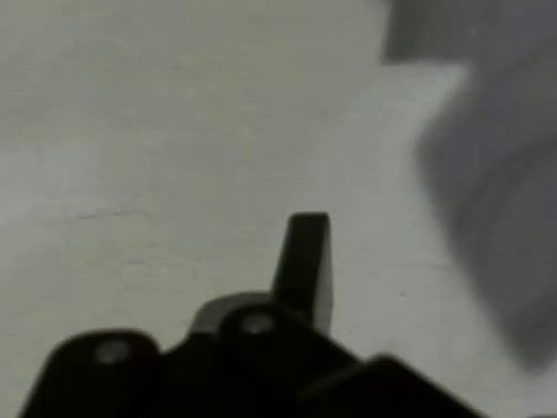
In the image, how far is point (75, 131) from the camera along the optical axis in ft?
1.089

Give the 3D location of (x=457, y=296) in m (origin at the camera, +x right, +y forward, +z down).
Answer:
(0.062, 0.278, 0.030)

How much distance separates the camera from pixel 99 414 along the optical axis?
0.101m

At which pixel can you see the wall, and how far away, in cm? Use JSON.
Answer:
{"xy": [21, 101], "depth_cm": 34.1}

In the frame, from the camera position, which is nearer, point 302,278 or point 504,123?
point 302,278

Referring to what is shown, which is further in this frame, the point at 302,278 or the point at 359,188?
the point at 359,188

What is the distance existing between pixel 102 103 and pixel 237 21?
63 mm

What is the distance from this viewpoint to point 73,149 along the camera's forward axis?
1.078 feet

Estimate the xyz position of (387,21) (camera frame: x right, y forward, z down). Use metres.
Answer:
(0.044, 0.328, -0.077)

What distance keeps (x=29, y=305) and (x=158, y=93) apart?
9.3 cm

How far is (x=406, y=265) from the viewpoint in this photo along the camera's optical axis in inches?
11.29

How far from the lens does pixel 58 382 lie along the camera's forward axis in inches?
4.24

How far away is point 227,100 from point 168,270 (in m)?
0.072

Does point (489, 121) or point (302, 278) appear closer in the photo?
point (302, 278)

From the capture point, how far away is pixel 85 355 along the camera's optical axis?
11.2 cm

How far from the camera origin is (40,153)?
330 millimetres

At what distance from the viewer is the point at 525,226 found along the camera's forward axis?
11.20 inches

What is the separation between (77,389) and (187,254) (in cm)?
19.7
